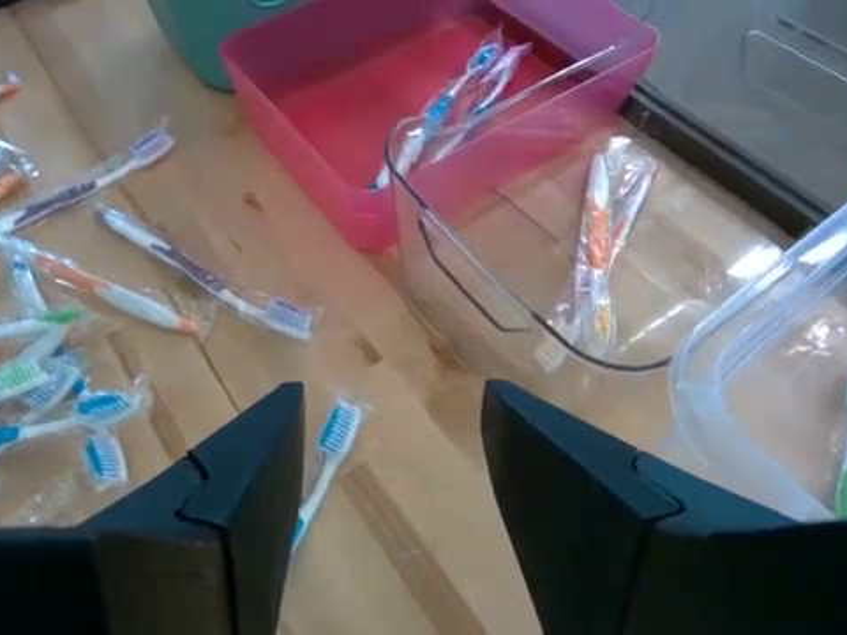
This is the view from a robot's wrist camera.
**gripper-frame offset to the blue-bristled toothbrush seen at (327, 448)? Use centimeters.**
Go 2.4 centimeters to the left, 11.7 centimeters down and 16.2 centimeters forward.

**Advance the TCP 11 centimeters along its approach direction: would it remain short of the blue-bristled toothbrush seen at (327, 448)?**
Yes.

